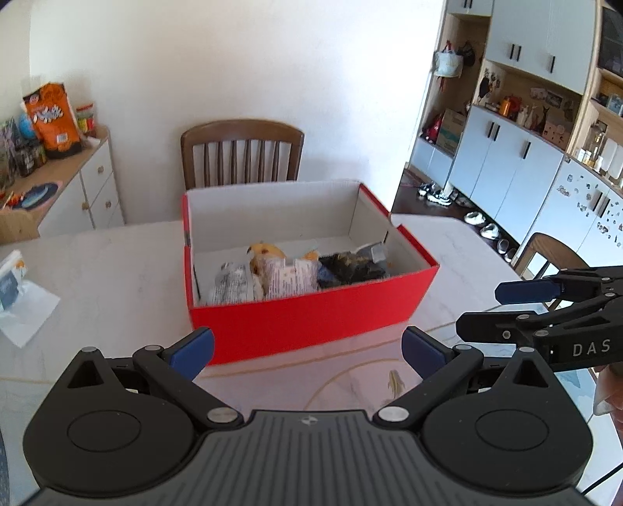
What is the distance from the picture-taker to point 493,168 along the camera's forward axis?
1.933 m

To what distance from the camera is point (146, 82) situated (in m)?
0.760

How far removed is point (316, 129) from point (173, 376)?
116.0 cm

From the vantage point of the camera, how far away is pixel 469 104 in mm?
2003

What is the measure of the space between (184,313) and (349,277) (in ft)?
0.708

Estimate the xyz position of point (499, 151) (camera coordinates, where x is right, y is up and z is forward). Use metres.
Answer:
(1.516, 0.852, 1.833)

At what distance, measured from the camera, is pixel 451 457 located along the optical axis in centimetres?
4.2

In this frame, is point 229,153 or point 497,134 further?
point 497,134

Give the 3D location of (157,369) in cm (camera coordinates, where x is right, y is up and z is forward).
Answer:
(-4.6, -3.4, 7.7)

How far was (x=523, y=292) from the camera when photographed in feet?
0.599

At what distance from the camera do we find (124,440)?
1.70 inches

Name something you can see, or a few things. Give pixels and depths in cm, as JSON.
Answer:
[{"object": "red box", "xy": [312, 323], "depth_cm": 29.9}, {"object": "table", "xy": [117, 273], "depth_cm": 38.1}]

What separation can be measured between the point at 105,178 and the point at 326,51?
921mm

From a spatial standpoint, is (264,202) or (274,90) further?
(274,90)

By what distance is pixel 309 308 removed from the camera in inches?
10.93

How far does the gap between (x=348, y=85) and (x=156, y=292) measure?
102.7 cm

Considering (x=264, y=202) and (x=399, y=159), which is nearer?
(x=264, y=202)

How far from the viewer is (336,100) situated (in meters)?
1.023
